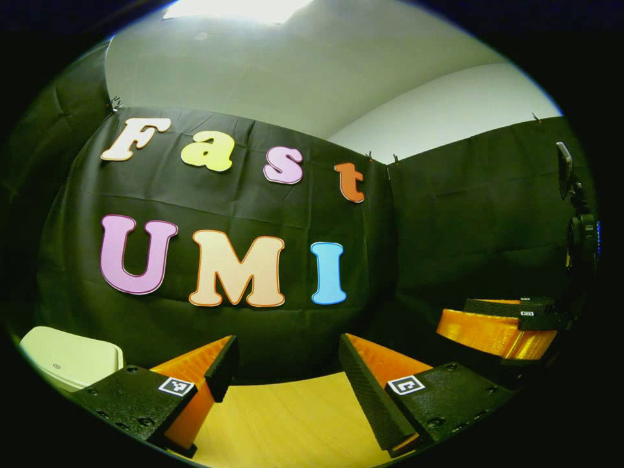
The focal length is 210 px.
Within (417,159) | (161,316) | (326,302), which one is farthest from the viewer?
(417,159)

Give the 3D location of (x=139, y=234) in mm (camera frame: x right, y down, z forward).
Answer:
(-573, 2, 510)

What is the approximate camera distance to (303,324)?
70.1cm

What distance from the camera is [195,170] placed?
26.19 inches

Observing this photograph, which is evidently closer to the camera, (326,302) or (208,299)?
(208,299)

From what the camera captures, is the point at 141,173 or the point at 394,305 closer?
the point at 141,173

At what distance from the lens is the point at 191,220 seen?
24.27 inches

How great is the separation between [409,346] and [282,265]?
68.2 cm

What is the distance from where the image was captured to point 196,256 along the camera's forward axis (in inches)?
23.46

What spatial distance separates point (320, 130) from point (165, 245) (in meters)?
2.16

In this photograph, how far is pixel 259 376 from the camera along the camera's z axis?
596 millimetres

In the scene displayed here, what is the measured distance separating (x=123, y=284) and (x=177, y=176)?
0.49 metres

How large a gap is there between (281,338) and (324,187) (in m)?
0.74

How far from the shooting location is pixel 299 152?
35.91 inches

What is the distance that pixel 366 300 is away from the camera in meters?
0.81

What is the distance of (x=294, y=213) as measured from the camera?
807mm

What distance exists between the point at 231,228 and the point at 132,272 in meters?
0.40

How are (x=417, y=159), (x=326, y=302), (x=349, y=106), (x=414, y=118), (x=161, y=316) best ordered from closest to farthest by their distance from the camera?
(x=161, y=316)
(x=326, y=302)
(x=417, y=159)
(x=414, y=118)
(x=349, y=106)

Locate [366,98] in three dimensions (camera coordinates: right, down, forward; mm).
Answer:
(546, -1417, 1471)

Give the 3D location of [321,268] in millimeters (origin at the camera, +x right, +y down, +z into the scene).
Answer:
(37, 148, 776)

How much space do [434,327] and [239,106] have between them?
8.254 ft

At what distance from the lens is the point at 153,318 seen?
471mm

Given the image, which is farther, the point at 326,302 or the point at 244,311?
the point at 326,302
